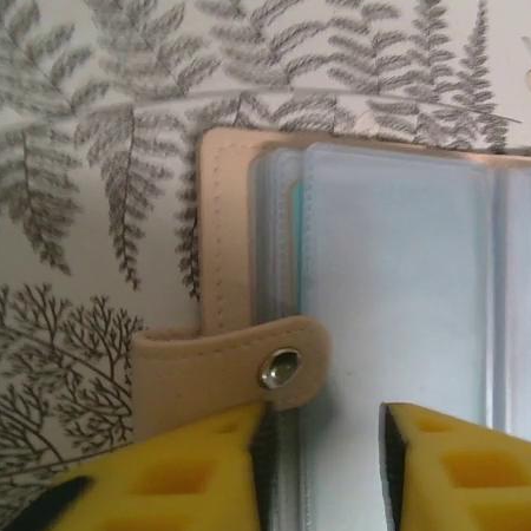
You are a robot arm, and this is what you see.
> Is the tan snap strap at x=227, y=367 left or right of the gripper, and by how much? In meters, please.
0.019 m left
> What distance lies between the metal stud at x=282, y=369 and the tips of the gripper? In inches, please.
0.6 in
